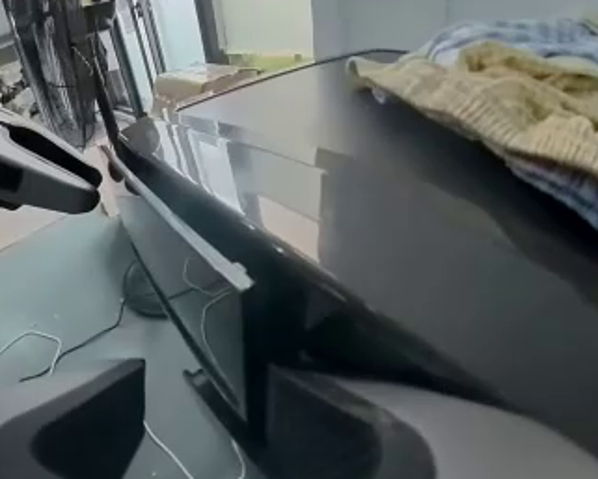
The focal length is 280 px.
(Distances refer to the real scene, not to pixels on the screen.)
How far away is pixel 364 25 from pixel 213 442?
1232 mm

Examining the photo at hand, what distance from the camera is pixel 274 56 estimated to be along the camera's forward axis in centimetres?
128.4

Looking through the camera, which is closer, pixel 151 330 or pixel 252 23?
pixel 151 330

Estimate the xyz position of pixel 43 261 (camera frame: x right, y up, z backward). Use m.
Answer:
(-1.346, -0.145, -1.095)

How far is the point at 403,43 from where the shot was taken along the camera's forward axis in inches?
25.34

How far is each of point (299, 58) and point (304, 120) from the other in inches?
51.88

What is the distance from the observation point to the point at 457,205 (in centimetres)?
12.6

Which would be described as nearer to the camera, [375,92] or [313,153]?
[313,153]

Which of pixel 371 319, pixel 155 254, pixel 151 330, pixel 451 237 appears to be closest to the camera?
pixel 371 319

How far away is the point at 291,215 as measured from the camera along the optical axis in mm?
112

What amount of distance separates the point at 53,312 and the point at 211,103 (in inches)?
49.78

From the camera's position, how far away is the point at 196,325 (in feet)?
0.414

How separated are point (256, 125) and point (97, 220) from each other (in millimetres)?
1693

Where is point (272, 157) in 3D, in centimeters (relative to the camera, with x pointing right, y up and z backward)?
(-1.1, 3.8, -13.0)

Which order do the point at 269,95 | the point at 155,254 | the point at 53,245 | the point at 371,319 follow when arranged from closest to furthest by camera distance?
the point at 371,319, the point at 155,254, the point at 269,95, the point at 53,245

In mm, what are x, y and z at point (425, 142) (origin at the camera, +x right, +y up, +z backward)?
(68, 49, -146)

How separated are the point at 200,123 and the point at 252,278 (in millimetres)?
113

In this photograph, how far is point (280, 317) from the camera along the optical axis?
0.330ft

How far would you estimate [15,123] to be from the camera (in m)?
0.136

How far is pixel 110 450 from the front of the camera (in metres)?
0.060

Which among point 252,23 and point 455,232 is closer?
point 455,232

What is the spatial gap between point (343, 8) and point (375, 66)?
2.179 feet

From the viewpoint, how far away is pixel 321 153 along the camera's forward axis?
0.134 m
